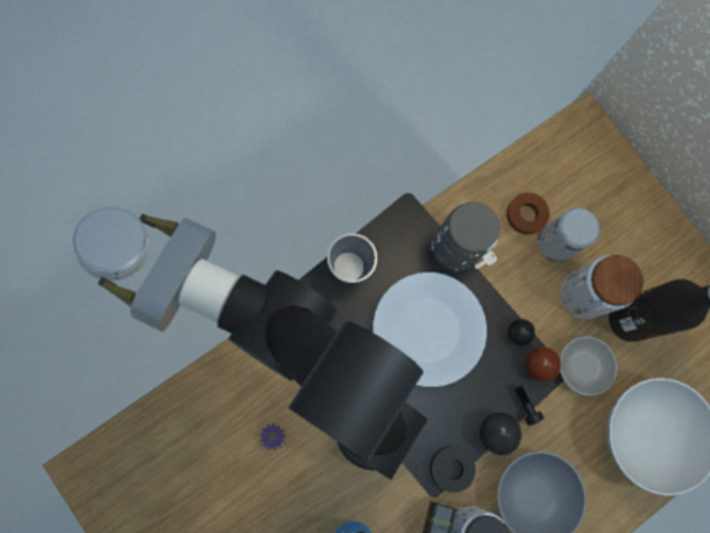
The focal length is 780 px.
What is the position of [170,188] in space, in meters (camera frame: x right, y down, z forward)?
(-0.512, -0.217, 2.178)

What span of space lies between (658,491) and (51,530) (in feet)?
4.875

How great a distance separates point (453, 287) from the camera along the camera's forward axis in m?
1.308

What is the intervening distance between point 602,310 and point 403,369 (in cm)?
61.7

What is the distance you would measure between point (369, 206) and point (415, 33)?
55.4 cm

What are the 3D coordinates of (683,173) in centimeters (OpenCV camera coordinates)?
(55.9, -15.9, 133.6)

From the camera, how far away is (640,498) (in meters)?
1.285

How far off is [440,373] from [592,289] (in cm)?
27.6

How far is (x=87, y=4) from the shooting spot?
7.424 ft

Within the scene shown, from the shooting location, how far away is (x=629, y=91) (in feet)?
4.355

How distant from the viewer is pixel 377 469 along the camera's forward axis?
3.508ft

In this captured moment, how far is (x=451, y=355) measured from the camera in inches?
51.11

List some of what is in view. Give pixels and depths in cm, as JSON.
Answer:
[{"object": "ball", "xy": [543, 363], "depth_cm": 125.7}]

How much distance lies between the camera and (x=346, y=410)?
2.307 feet

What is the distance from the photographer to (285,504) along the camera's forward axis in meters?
1.239
